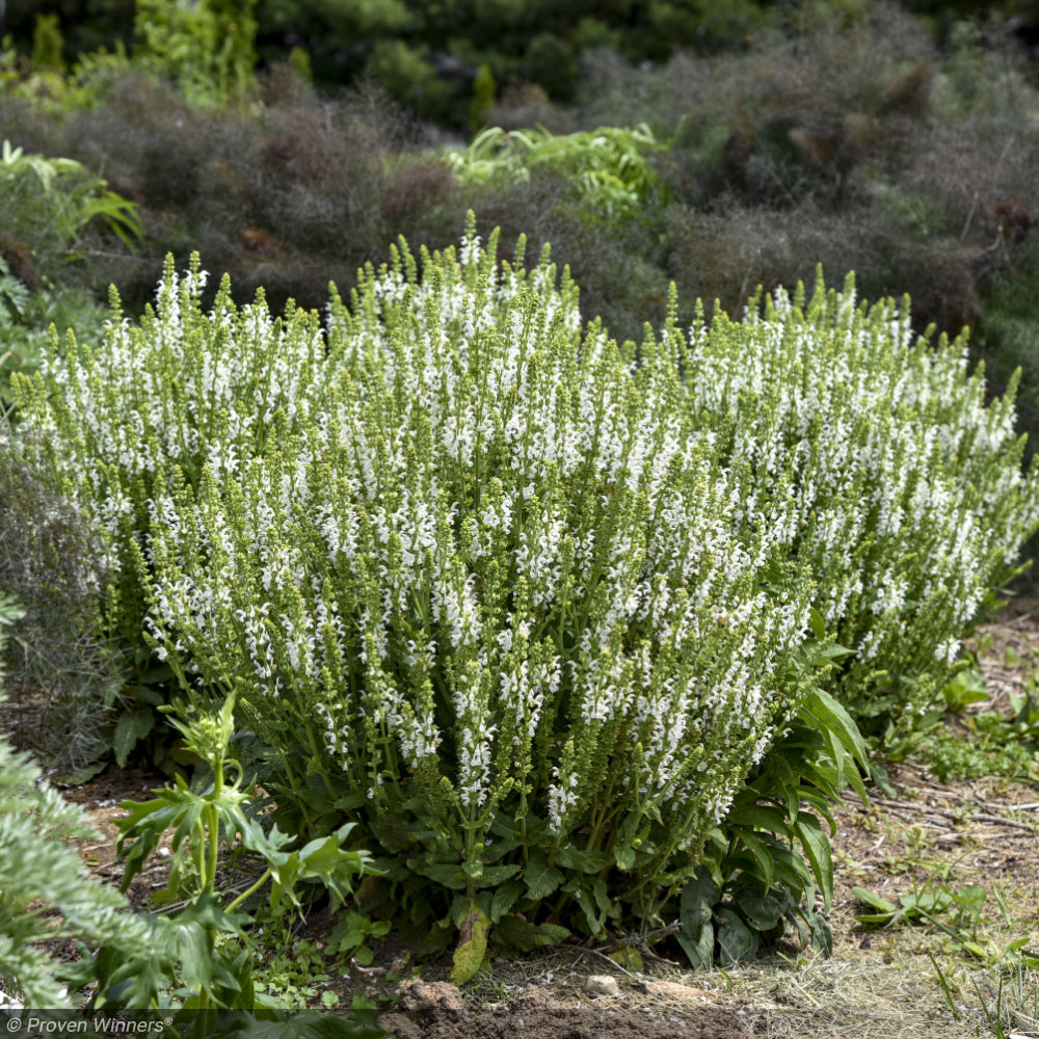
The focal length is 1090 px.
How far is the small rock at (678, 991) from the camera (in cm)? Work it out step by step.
Endpoints: (645, 986), (706, 996)
True size ≈ 14.1 cm
Size in pixels = √((706 − 645)² + (996 − 986)²) = 62 px
Distance from the camera = focal length × true size ÷ size in pixels = 1090 × 14.1 ÷ 62 = 247.9 cm
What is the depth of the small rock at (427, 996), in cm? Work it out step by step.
Endpoints: (398, 995), (462, 998)
True size ≈ 13.2 cm
Size in pixels = √((462 − 398)² + (998 − 995)²) = 64 px
Distance from the camera = focal length × true size ÷ size in pixels = 1090 × 13.2 ÷ 64 = 224.8 cm
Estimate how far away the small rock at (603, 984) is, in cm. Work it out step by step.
Endpoints: (584, 985), (618, 986)
True size ≈ 7.9 cm
Size in pixels = √((618 − 584)² + (986 − 985)²) = 34 px
Distance from the camera = focal length × true size ÷ size in pixels = 1090 × 7.9 ÷ 34 = 253.3 cm
